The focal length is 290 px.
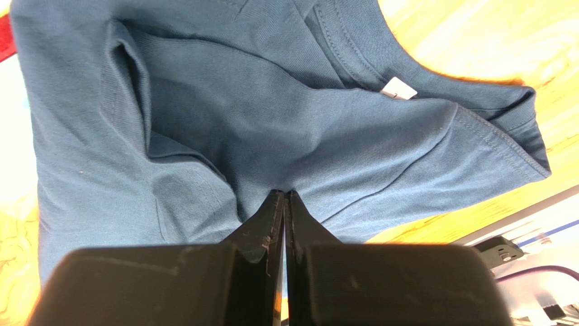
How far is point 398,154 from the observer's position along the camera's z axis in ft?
0.59

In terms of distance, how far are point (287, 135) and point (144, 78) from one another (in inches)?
3.08

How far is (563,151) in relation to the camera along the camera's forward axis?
21.8 centimetres

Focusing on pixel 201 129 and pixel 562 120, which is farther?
pixel 562 120

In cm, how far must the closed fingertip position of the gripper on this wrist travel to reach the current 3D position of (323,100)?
5.3

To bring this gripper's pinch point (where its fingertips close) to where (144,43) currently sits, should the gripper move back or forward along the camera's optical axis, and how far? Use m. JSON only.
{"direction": "back", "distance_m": 0.023}

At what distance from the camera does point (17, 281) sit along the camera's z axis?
26.7cm

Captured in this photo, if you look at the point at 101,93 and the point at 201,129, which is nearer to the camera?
the point at 101,93

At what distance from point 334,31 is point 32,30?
12.4 centimetres

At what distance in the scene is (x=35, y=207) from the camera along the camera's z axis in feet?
0.63

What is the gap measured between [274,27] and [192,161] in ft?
0.27

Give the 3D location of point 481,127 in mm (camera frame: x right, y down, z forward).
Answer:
(120, -21, 177)

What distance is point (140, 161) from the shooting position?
0.540 ft

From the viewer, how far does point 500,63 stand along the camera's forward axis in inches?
6.00

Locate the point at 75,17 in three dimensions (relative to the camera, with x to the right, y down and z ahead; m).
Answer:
(-0.084, -0.058, 0.115)

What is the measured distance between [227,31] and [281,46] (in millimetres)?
25

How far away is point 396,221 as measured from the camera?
243mm

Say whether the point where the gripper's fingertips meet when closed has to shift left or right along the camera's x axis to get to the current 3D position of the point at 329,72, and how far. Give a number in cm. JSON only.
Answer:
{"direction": "right", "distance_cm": 2.2}

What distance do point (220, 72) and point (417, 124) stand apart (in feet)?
0.38

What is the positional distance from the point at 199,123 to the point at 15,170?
0.369ft

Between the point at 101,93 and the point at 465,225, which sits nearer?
the point at 101,93

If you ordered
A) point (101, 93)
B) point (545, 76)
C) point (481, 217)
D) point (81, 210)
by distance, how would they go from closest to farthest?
point (101, 93) < point (545, 76) < point (81, 210) < point (481, 217)

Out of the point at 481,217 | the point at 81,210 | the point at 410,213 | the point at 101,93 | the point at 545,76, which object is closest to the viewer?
the point at 101,93

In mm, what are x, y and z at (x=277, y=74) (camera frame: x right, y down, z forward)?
(-4, -43, 142)

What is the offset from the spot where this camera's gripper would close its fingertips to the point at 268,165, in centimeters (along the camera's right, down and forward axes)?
(-1.0, -1.5, 3.2)

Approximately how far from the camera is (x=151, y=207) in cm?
19.8

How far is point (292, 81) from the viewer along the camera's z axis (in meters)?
0.14
